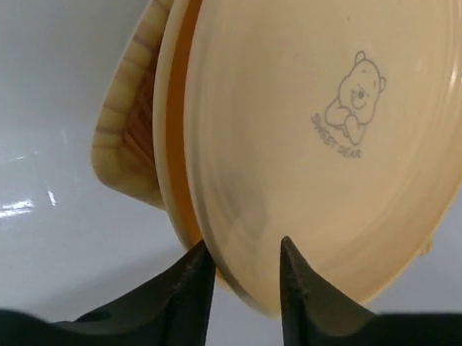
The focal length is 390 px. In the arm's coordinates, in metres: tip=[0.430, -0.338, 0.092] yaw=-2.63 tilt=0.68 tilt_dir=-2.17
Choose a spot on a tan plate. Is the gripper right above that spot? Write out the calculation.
Tan plate: at (346, 72)
Going straight down, the gripper lands at: (240, 235)
Error right in the picture: about 0.070 m
Error up in the picture: about 0.047 m
Picture right, in the arm's axes = (cos(yaw), sin(yaw)) = (cos(-2.63), sin(-2.63)) = (-0.872, -0.490)
Picture up, in the arm's axes = (-sin(yaw), cos(yaw)) = (0.490, -0.872)
Move = error right * picture right + error up * picture up = 0.070 * (-0.872, -0.490) + 0.047 * (0.490, -0.872) = (-0.038, -0.075) m
Target = tip + move = (0.430, -0.338) + (-0.038, -0.075) = (0.392, -0.413) m
Length of the move = sqrt((-0.038)^2 + (-0.075)^2) = 0.084 m
Lined up (within 0.02 m)? 0.084 >= 0.02, so no
